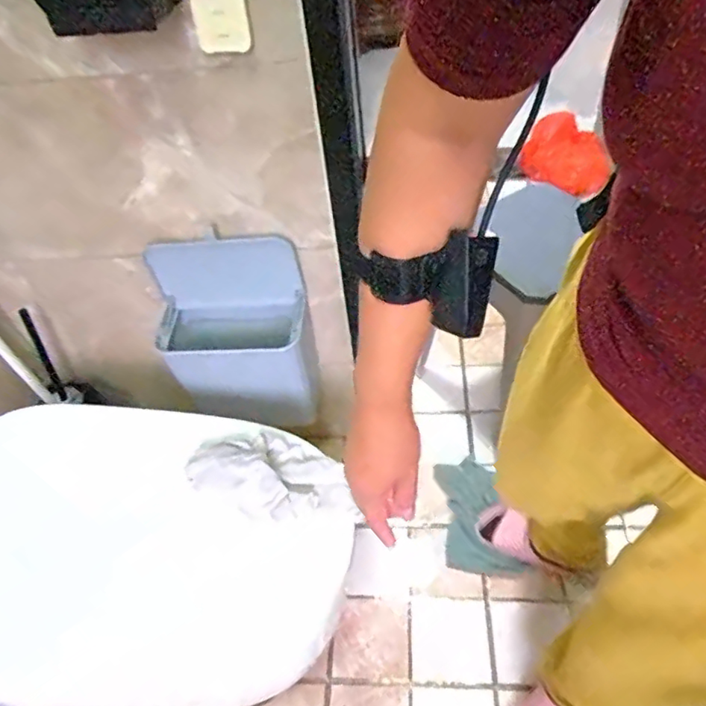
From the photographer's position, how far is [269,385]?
1.101 meters

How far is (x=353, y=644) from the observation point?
3.432ft

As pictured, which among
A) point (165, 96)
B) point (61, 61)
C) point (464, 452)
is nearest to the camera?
point (61, 61)

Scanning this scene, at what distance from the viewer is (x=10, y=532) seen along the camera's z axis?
2.666ft

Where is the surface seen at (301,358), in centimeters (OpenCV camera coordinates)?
(-10.2, 1.1, 109.6)

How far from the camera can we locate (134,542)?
0.867 meters

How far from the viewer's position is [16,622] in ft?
2.601

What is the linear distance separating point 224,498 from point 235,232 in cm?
43.6

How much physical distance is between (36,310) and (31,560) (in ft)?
1.596

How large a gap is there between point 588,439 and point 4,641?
83.8 centimetres

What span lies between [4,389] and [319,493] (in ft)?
2.233

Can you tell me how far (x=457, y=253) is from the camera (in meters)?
0.391

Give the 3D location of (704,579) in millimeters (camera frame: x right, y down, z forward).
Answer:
(237, 153, 373)

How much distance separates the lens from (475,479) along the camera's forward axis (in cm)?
123.2

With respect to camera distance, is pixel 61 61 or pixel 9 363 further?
pixel 9 363

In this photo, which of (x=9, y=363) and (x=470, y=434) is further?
(x=470, y=434)

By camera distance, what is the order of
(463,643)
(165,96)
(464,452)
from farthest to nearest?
1. (464,452)
2. (463,643)
3. (165,96)

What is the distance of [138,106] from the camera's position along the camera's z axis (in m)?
0.809

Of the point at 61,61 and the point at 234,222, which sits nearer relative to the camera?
the point at 61,61

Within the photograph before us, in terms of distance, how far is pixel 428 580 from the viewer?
1108 mm

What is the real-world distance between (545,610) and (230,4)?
1.101 metres

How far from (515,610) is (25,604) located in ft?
2.722

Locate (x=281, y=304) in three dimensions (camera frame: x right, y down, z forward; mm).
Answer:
(-128, -87, 1007)
